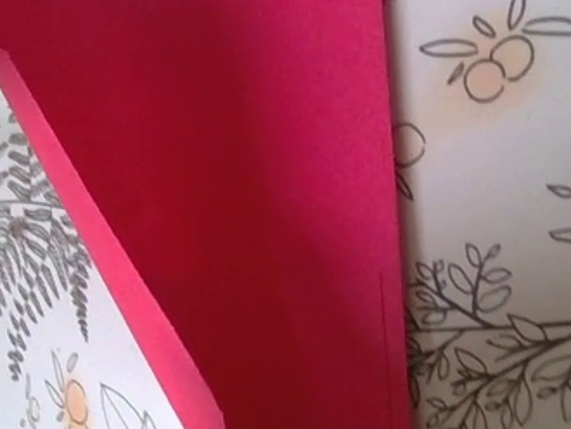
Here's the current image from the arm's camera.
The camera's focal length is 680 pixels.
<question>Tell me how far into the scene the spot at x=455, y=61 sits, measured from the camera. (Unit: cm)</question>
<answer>8.4 centimeters from the camera.</answer>
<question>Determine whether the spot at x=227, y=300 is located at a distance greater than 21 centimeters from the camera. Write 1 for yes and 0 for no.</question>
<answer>0</answer>
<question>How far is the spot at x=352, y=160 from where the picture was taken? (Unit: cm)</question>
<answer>Its depth is about 9.2 centimeters.</answer>
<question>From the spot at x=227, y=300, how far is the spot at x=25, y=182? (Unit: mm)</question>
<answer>I'd say 95 millimeters.</answer>
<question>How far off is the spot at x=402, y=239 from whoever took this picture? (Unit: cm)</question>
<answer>8.9 centimeters.</answer>
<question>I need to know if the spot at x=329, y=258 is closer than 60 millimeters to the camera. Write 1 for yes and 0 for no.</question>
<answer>0</answer>
